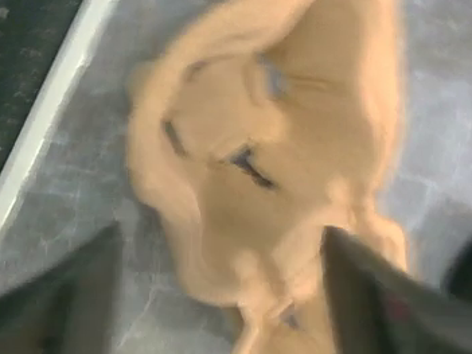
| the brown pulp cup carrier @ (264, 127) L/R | right |
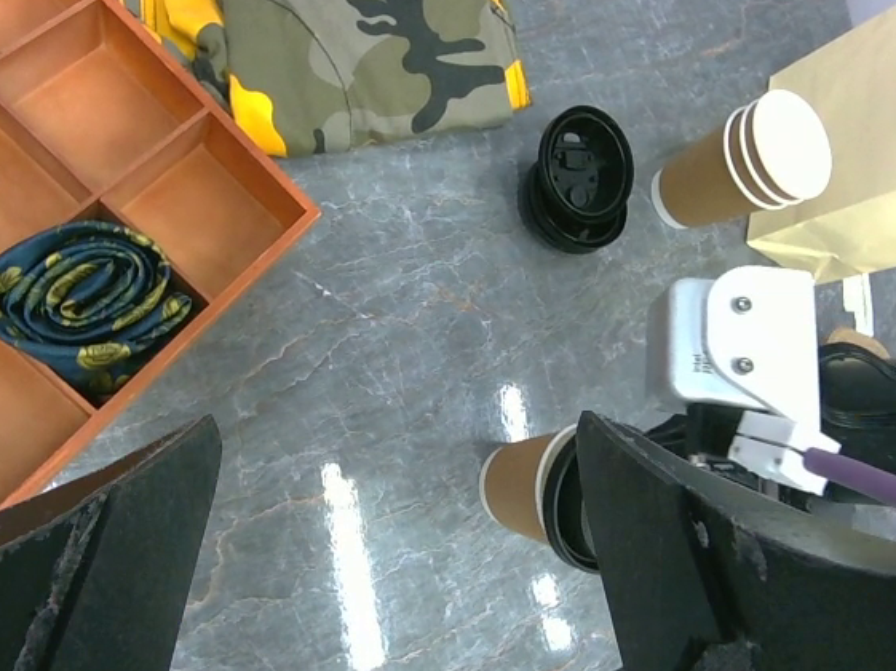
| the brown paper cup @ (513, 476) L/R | right |
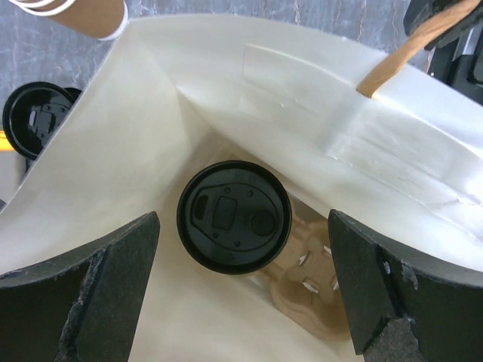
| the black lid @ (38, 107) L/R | left |
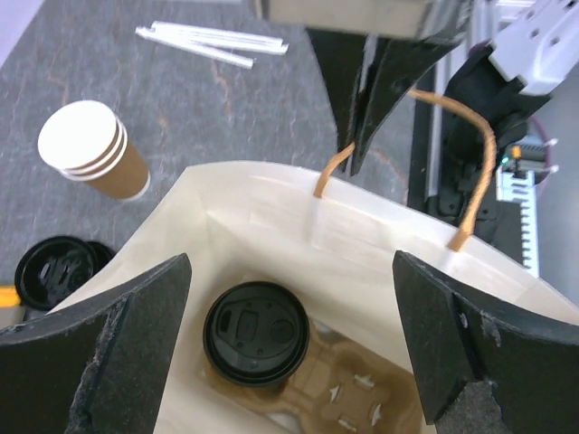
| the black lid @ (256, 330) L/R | left |
